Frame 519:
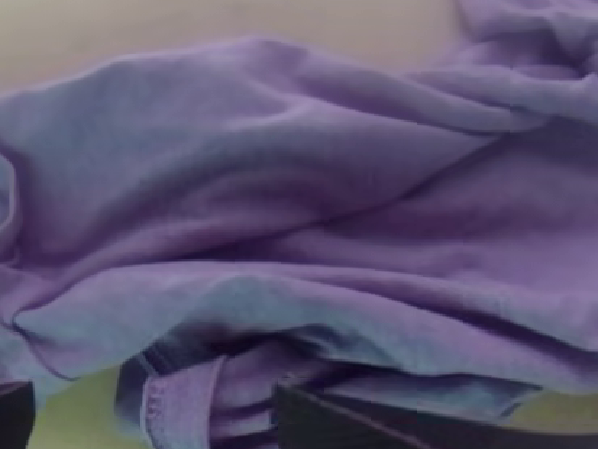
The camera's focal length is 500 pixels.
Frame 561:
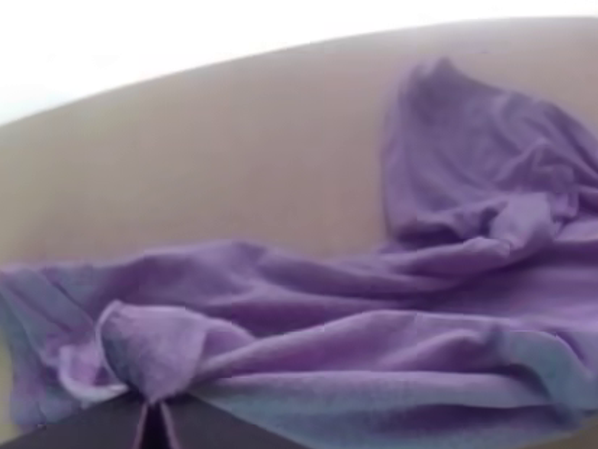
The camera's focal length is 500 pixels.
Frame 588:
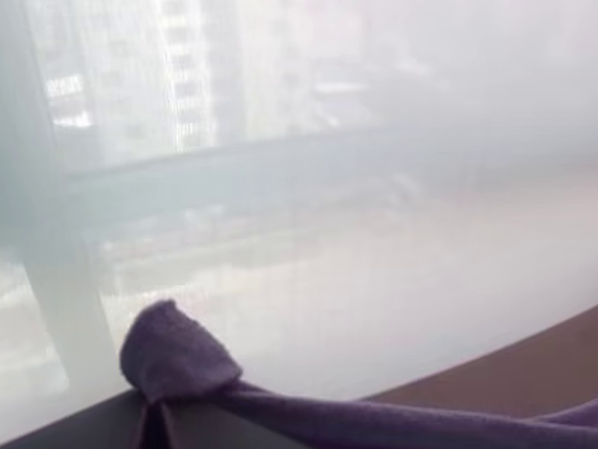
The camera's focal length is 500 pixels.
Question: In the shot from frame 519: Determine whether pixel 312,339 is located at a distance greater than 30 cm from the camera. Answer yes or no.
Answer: no

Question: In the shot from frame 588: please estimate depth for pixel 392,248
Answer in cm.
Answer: 80.6 cm

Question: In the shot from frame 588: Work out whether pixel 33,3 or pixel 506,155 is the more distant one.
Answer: pixel 506,155

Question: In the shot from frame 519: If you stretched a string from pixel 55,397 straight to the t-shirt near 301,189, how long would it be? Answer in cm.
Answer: 12.3 cm

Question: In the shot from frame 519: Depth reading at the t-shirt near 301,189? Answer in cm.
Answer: 17.5 cm

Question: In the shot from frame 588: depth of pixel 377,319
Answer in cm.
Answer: 86.3 cm

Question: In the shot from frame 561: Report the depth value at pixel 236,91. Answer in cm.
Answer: 40.5 cm

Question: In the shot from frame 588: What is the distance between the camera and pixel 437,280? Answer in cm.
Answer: 87.3 cm

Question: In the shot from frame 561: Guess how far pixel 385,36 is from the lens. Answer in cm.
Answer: 46.9 cm

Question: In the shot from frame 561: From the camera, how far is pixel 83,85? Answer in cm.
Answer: 64.0 cm

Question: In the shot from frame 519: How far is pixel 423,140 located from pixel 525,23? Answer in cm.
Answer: 9.8 cm

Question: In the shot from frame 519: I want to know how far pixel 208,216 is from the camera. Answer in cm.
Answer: 16.2 cm

